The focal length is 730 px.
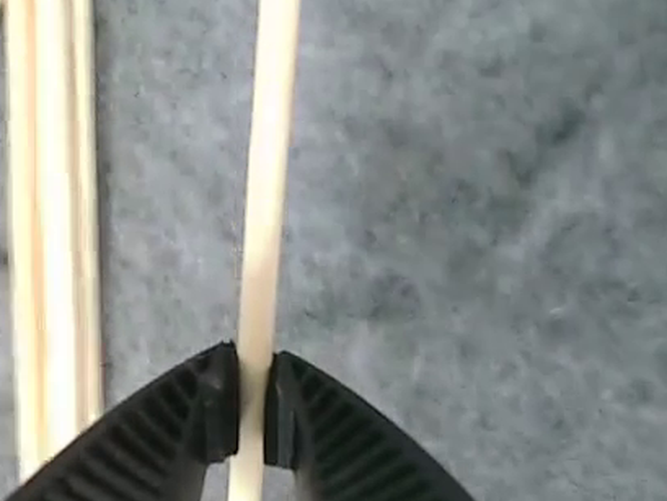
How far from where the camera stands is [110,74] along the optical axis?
0.531 ft

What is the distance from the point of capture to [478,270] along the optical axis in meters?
0.167

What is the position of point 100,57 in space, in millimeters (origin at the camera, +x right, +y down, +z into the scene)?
(-52, -43, 162)

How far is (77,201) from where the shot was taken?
0.535 feet

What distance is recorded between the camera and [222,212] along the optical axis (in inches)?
6.51

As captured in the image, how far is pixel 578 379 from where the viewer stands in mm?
170

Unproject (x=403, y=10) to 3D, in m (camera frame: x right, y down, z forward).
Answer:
(0.015, -0.052, 0.160)

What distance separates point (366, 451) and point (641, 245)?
3.68 inches

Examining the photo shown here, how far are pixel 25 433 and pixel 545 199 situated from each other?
13.1 centimetres

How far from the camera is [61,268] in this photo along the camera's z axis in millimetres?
163

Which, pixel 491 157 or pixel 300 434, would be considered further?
pixel 491 157

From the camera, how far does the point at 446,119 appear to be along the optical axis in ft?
0.535

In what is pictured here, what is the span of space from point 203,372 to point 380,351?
0.058 metres

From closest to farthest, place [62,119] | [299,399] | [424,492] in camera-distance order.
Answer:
[424,492] < [299,399] < [62,119]

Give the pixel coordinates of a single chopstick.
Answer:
(274, 105)

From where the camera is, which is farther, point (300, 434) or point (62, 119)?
point (62, 119)

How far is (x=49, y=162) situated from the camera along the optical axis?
0.527 ft
